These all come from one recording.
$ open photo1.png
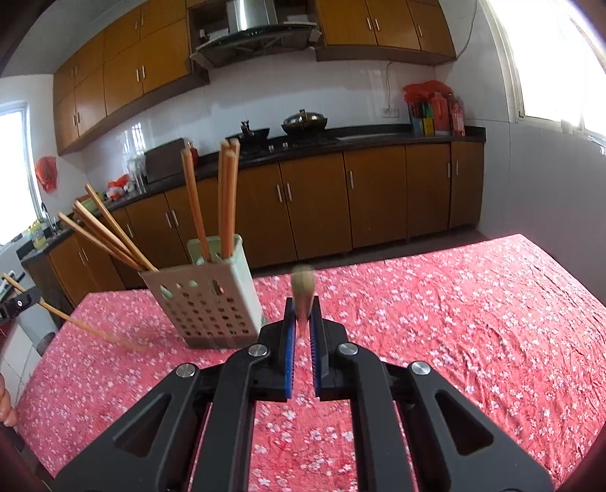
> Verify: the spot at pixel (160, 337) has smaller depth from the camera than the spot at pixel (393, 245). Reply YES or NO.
YES.
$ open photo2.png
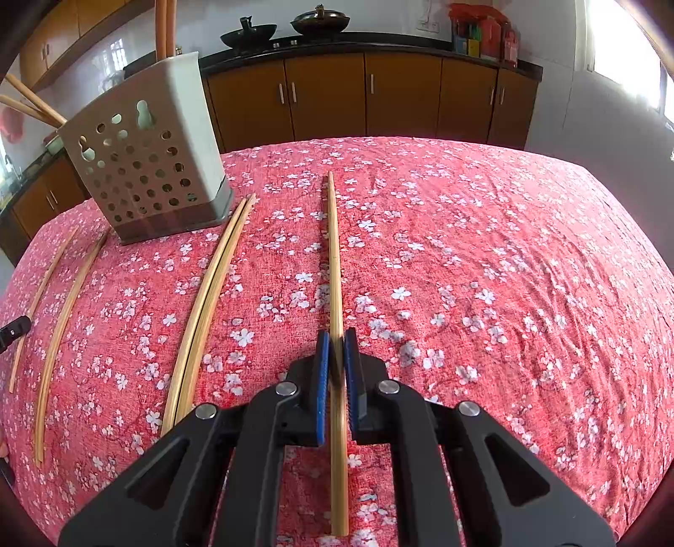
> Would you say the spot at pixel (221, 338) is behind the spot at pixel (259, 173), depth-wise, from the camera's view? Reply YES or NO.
NO.
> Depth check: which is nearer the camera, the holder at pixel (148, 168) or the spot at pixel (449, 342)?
The spot at pixel (449, 342).
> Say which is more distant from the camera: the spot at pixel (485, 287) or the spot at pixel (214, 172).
The spot at pixel (214, 172).
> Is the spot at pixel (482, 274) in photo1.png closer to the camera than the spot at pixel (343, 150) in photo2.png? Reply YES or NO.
NO.
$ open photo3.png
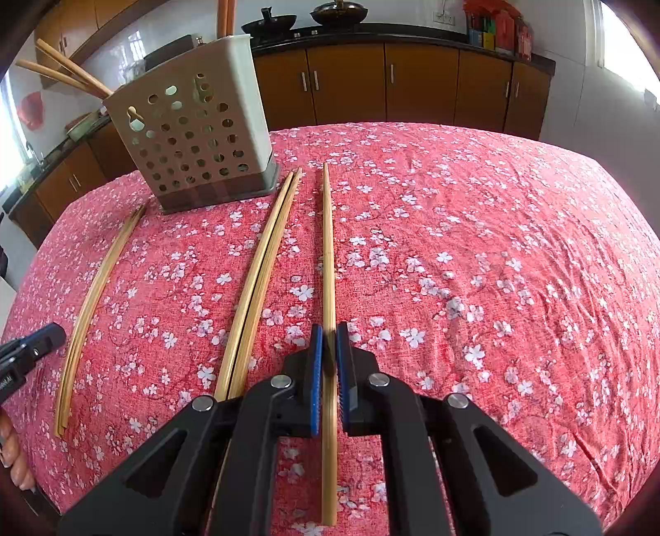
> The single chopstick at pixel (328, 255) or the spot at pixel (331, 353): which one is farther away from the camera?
The single chopstick at pixel (328, 255).
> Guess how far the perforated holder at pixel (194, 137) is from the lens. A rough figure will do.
0.16 metres.
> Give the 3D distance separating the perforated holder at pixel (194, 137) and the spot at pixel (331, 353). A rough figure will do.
0.19 metres.
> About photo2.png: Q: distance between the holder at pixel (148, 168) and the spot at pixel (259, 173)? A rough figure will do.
0.12 metres.
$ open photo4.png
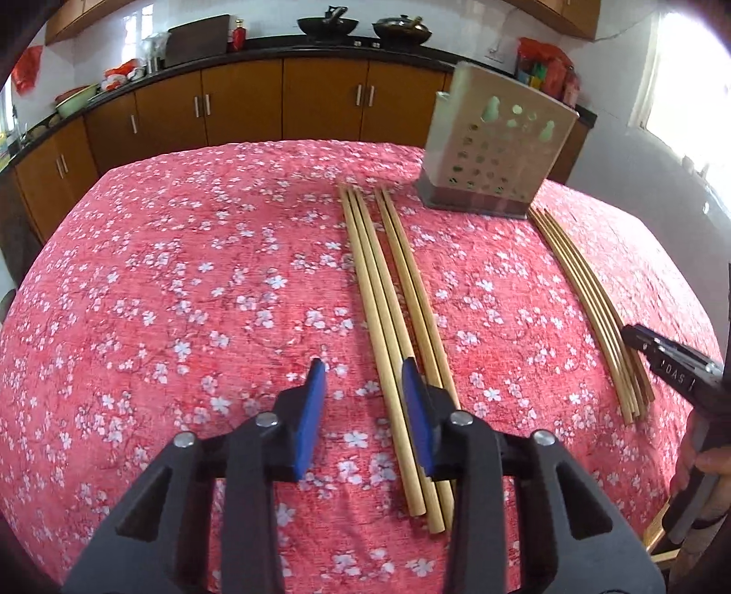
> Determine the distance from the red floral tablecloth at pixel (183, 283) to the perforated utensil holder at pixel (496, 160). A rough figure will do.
0.27 metres.
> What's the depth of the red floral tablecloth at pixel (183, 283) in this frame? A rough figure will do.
0.16 metres.
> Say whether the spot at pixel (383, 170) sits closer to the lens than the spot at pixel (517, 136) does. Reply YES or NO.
NO.
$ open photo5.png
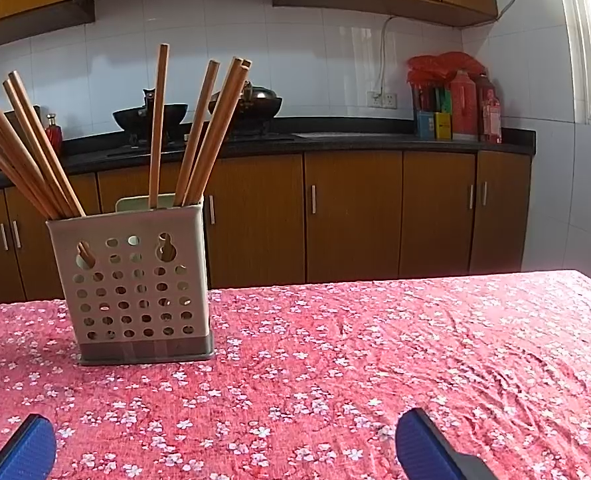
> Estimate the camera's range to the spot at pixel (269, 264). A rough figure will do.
1.56 metres.
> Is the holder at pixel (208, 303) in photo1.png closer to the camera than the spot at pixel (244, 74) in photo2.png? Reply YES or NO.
YES.
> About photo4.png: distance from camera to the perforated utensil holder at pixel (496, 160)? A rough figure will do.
0.21 metres.
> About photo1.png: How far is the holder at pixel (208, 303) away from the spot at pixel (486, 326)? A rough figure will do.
0.37 metres.
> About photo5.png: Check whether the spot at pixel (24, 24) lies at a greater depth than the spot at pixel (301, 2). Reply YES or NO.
NO.
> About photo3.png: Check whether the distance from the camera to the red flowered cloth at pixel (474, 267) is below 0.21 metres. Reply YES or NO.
YES.
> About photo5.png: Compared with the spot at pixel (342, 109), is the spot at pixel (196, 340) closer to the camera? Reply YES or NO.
YES.
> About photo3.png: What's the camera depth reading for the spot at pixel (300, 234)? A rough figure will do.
0.18 metres.
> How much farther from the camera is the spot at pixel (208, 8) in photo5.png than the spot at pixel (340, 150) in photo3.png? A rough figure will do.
1.51 metres.
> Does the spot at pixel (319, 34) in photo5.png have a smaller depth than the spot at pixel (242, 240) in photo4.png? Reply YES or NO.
NO.
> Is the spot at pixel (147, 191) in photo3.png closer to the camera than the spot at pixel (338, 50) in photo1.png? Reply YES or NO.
YES.
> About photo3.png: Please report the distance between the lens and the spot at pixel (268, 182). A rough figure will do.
0.21 metres.
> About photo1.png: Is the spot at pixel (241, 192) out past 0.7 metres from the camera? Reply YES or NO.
YES.
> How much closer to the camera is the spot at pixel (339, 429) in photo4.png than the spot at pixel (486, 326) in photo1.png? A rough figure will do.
0.12 metres.
